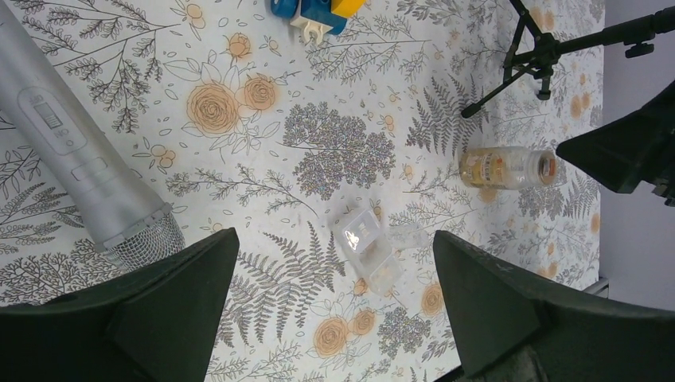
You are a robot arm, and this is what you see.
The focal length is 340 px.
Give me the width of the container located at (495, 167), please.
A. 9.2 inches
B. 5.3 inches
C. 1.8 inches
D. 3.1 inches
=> C. 1.8 inches
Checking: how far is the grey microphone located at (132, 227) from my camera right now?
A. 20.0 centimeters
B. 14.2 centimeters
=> A. 20.0 centimeters
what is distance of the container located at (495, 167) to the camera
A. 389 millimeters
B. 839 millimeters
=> A. 389 millimeters
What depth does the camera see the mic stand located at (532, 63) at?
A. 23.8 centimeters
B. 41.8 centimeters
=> B. 41.8 centimeters
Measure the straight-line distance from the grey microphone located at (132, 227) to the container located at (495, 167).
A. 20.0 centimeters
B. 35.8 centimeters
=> B. 35.8 centimeters
